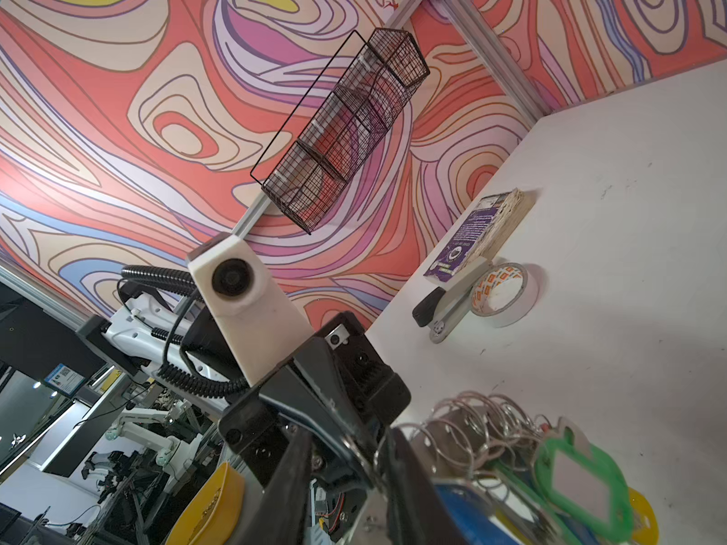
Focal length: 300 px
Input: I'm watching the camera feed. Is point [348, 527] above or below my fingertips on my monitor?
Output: below
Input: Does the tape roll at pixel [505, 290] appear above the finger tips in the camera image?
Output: yep
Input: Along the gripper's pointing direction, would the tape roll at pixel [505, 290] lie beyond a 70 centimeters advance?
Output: nope
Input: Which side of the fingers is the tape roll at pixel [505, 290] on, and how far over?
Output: right 232 millimeters
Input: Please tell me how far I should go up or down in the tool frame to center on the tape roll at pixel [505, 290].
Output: down 129 millimeters
